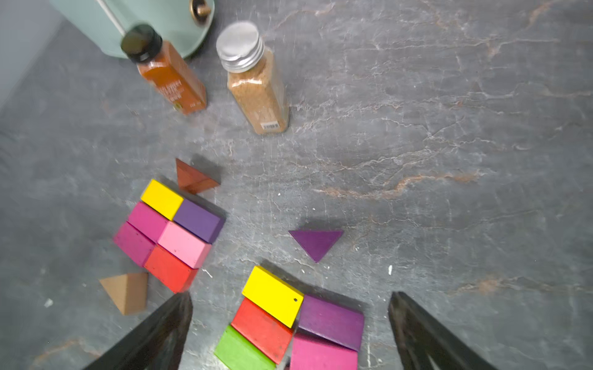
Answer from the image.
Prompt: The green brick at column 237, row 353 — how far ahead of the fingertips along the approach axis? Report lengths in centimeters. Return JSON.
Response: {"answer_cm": 5.1}

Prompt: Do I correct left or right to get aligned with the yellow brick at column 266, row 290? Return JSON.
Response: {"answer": "left"}

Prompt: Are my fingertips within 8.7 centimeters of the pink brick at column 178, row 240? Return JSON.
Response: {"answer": false}

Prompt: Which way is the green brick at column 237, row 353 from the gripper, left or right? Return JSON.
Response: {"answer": "left"}

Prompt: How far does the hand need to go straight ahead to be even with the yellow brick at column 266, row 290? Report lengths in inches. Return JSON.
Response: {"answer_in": 3.4}

